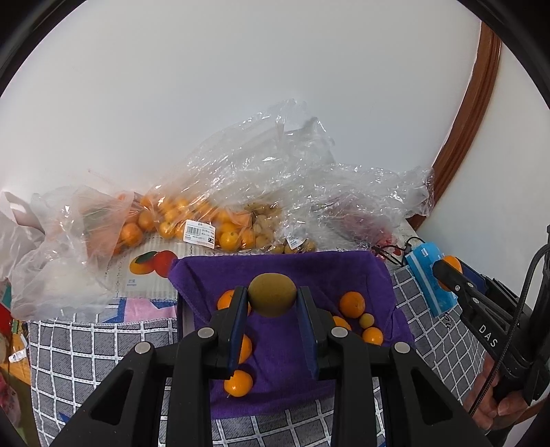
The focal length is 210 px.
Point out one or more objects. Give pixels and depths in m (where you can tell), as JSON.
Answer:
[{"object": "purple cloth", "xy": [285, 364], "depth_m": 0.238}, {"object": "grey checked tablecloth", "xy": [79, 347]}, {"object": "green-brown kiwi", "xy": [272, 294], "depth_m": 0.111}]

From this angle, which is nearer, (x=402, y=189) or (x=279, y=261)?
(x=402, y=189)

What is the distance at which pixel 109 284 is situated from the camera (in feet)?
0.81

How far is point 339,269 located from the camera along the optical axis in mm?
338

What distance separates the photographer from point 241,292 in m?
0.11

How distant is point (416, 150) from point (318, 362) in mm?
583

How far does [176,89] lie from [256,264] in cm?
29.3

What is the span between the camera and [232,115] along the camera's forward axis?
29.2cm

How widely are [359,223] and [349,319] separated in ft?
0.51

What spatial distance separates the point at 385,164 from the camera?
1.449 feet

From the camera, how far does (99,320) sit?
20.8 centimetres

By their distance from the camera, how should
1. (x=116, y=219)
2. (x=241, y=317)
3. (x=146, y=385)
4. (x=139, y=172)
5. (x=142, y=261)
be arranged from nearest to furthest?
(x=146, y=385) → (x=241, y=317) → (x=116, y=219) → (x=142, y=261) → (x=139, y=172)

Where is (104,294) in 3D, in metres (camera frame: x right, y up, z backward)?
(-0.249, -0.082, -0.235)

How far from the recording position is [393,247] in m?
0.41

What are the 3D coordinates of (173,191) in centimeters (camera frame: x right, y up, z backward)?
(-15.1, 7.4, -29.7)

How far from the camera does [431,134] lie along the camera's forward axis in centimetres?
39.1

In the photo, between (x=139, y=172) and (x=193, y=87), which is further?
(x=139, y=172)

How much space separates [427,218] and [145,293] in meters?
0.78
